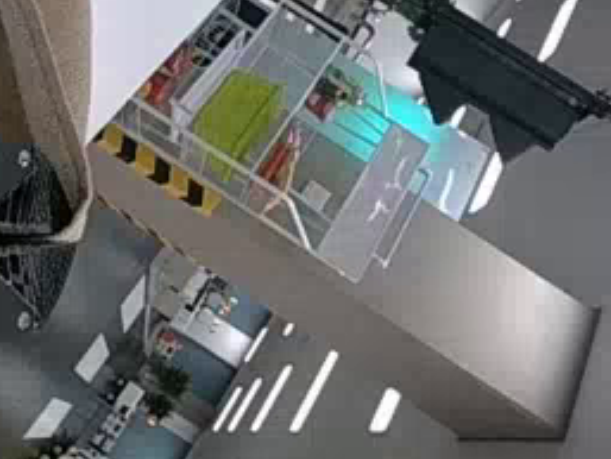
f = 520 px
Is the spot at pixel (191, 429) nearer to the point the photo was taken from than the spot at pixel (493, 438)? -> no
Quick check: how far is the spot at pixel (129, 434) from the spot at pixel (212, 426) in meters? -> That's roughly 2.32 m.
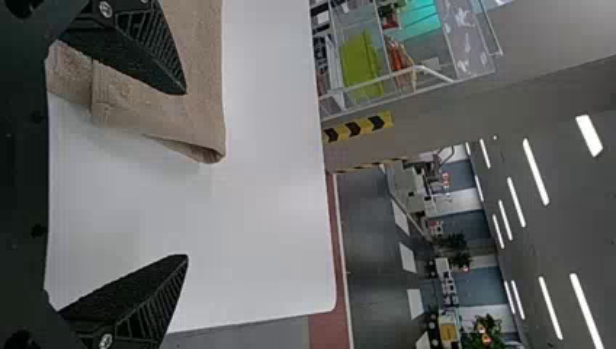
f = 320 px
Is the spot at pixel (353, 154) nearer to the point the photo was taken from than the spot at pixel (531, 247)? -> yes
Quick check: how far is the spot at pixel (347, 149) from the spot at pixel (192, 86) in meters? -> That's roughly 2.50 m.
